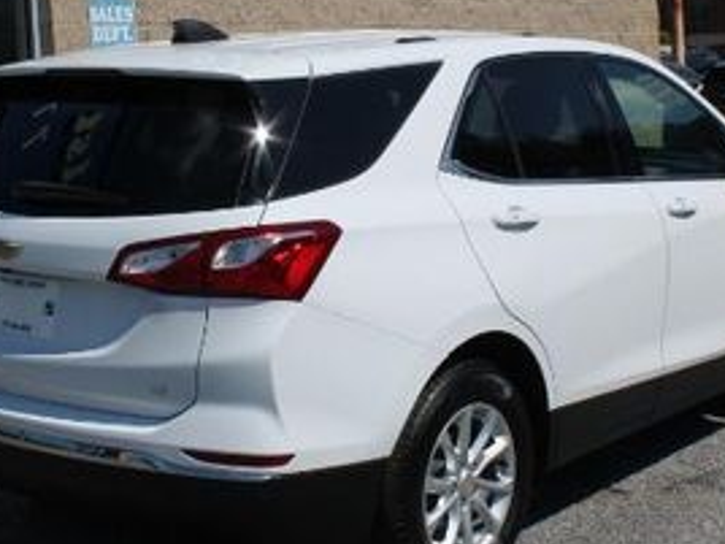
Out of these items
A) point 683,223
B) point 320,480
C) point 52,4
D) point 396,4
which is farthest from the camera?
point 396,4

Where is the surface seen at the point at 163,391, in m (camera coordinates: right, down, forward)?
(-0.53, 0.32, 3.88)

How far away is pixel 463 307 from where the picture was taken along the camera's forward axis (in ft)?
14.0

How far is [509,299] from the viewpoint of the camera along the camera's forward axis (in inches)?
176

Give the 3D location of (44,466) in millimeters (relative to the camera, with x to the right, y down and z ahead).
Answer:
(-896, 548, 4118)

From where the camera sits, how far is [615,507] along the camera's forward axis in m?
5.40

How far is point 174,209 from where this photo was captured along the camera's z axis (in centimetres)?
392

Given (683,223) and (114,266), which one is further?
(683,223)

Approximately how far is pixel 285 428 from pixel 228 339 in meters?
0.28

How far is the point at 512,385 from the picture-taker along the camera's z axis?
15.1 ft

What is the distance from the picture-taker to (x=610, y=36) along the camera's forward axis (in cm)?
1328

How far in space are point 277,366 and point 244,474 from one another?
296 millimetres

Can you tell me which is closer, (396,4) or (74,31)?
(74,31)

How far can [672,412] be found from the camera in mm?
5462

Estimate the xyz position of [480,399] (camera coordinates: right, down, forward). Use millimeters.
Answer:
(356, 383, 4394)

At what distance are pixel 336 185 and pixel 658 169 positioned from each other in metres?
1.85

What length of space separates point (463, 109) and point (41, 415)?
5.22 feet

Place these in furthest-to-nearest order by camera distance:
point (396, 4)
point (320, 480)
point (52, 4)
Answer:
point (396, 4) → point (52, 4) → point (320, 480)

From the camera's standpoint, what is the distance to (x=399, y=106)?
14.3ft

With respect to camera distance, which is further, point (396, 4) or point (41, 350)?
point (396, 4)

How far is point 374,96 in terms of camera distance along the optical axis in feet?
14.1

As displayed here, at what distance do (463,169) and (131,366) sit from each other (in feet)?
4.02

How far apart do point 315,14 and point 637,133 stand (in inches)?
204
